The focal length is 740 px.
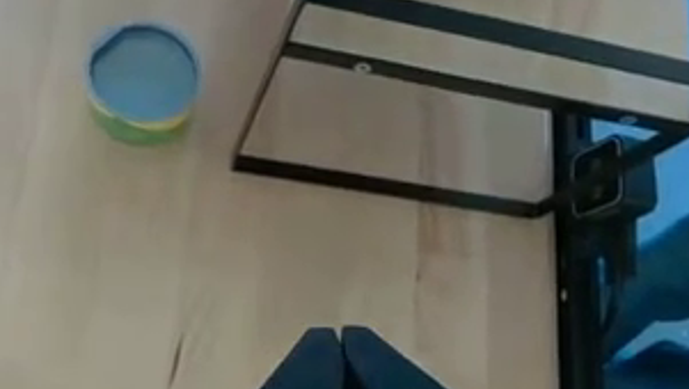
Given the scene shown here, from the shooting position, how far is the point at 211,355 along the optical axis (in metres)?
0.407

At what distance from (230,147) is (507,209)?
0.602ft

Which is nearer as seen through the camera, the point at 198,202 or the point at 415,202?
the point at 198,202

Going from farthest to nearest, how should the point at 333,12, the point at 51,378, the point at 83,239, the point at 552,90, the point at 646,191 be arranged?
1. the point at 646,191
2. the point at 83,239
3. the point at 51,378
4. the point at 552,90
5. the point at 333,12

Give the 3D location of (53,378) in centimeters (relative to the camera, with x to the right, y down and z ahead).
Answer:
(-15.5, 9.8, 37.7)

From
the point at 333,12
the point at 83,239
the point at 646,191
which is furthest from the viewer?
the point at 646,191

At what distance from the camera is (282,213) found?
449mm

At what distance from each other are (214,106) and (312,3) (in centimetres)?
18.4

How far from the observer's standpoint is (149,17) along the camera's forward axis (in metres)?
0.465

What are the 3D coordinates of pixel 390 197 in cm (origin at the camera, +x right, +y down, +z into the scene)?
(2.7, 0.3, 47.5)

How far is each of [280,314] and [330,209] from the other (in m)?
0.074

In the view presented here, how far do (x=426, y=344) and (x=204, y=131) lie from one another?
186 mm

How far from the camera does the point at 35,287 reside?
1.278ft

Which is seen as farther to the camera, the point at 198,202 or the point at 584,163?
the point at 584,163

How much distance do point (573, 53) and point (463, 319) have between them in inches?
7.94

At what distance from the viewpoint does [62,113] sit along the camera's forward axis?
1.401ft

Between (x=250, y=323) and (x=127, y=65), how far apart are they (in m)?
0.165

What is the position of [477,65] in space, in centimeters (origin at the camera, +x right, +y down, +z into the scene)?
(5.4, -5.3, 31.8)

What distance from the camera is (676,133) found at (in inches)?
14.15

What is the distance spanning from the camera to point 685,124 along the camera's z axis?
0.352 metres

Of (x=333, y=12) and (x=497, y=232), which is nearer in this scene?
(x=333, y=12)

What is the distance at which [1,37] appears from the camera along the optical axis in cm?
43.1

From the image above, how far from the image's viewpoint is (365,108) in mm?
491
